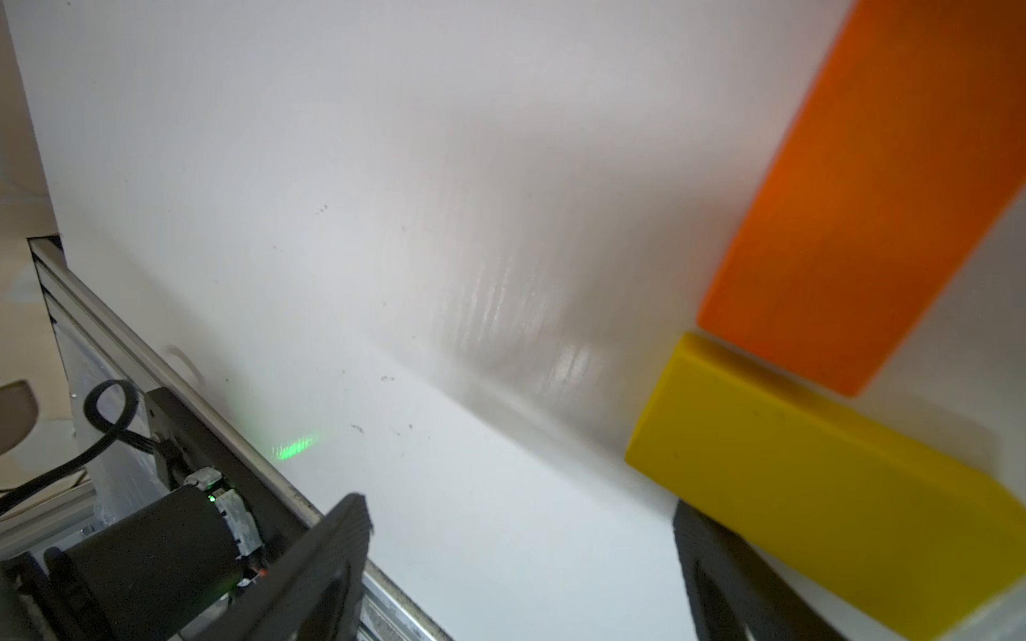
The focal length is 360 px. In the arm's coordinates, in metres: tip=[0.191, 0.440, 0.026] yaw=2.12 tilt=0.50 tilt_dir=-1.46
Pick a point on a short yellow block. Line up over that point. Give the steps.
Short yellow block: at (892, 524)
Going straight down, the gripper lands at: (541, 480)
Offset right in the picture ≈ 0.071 m
Offset up in the picture ≈ 0.024 m, ignoring height (the point only appears below the landing spot because of the viewpoint)
Picture right, in the arm's axes = (cos(yaw), sin(yaw)) = (cos(2.12), sin(2.12)) = (-0.522, 0.853)
Picture up, in the arm's axes = (-sin(yaw), cos(yaw)) = (-0.853, -0.522)
Move = offset right · picture right + offset up · picture up = 0.071 · (-0.522, 0.853) + 0.024 · (-0.853, -0.522) = (-0.058, 0.048) m
Goal = tip + move = (0.191, 0.440) + (-0.058, 0.048) = (0.133, 0.488) m
Length of the move = √((-0.058)² + 0.048²) = 0.075 m
Lined up to begin with (within 0.02 m)? 0.075 ≥ 0.02, so no
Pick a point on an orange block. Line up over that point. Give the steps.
Orange block: at (899, 170)
Going straight down, the gripper lands at: (541, 480)
Offset right in the picture ≈ 0.061 m
Offset up in the picture ≈ 0.080 m
Picture right, in the arm's axes = (cos(yaw), sin(yaw)) = (cos(2.12), sin(2.12)) = (-0.522, 0.853)
Picture up, in the arm's axes = (-sin(yaw), cos(yaw)) = (-0.853, -0.522)
Move = offset right · picture right + offset up · picture up = 0.061 · (-0.522, 0.853) + 0.080 · (-0.853, -0.522) = (-0.100, 0.010) m
Goal = tip + move = (0.191, 0.440) + (-0.100, 0.010) = (0.091, 0.450) m
Length of the move = √((-0.100)² + 0.010²) = 0.100 m
Lined up to begin with (within 0.02 m)? 0.100 ≥ 0.02, so no
